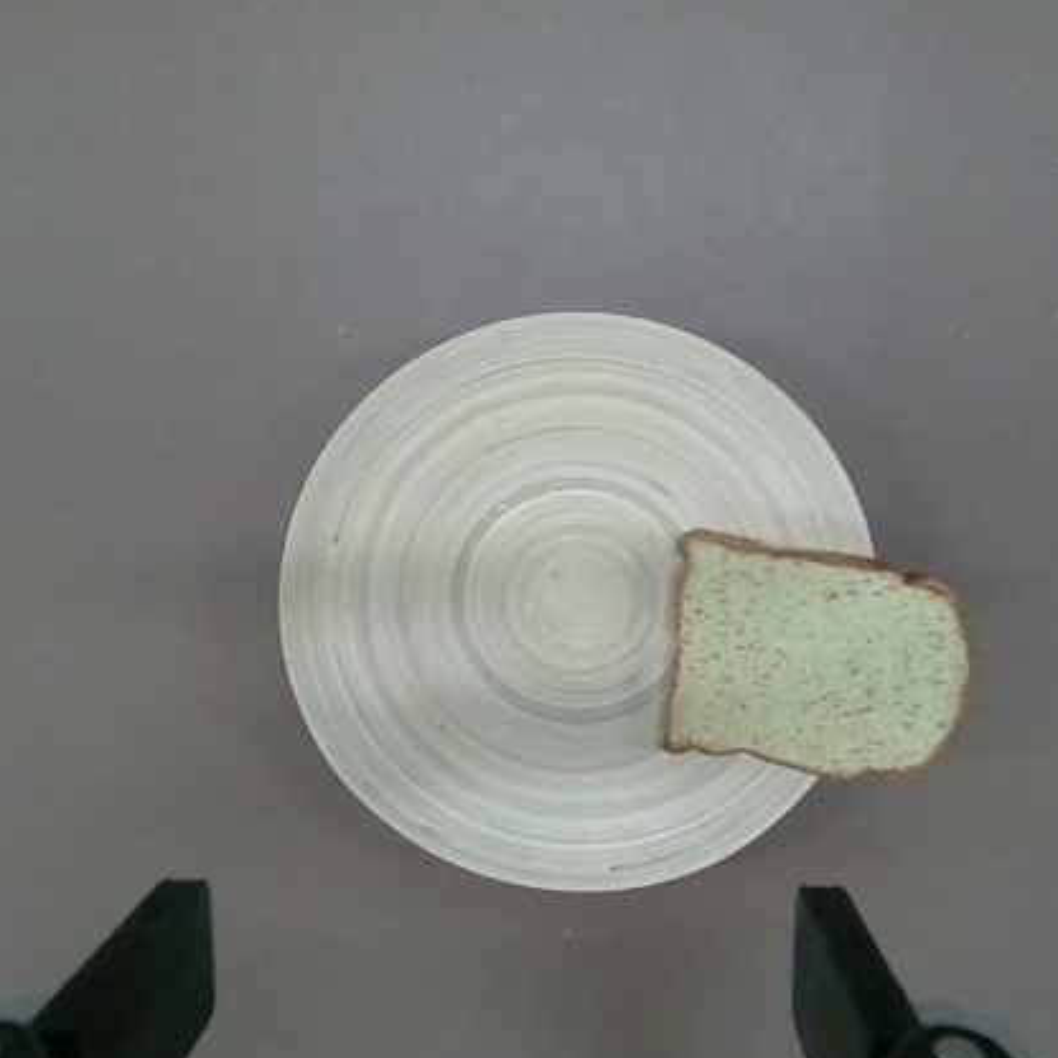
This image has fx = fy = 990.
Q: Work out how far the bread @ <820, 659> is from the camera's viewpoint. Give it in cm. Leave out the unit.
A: 48.0
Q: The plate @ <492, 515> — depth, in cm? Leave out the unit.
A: 50.9
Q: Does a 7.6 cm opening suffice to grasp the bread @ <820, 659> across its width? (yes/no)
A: no
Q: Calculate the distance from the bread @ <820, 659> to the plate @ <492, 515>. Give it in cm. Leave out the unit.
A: 17.9
